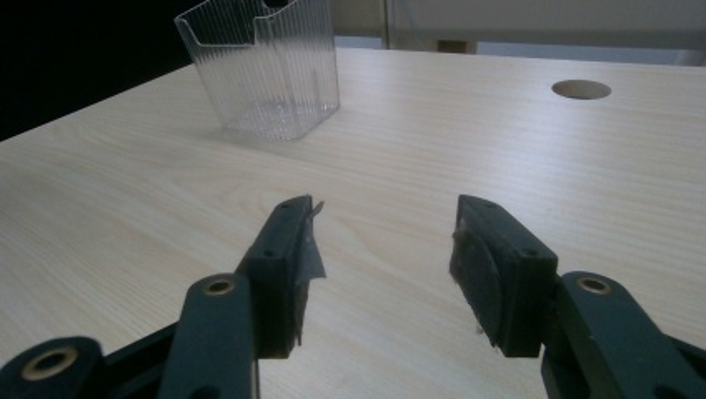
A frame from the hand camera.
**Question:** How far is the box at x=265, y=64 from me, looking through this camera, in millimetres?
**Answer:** 285 millimetres.

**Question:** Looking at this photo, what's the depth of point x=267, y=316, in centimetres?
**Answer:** Close to 7.3 centimetres.

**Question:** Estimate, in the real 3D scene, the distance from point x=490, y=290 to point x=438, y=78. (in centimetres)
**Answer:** My estimate is 36.6 centimetres.

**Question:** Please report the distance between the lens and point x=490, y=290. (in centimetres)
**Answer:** Around 7.8 centimetres.

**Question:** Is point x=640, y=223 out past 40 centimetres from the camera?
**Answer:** nope

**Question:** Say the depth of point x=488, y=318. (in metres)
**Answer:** It's roughly 0.080 metres from the lens.

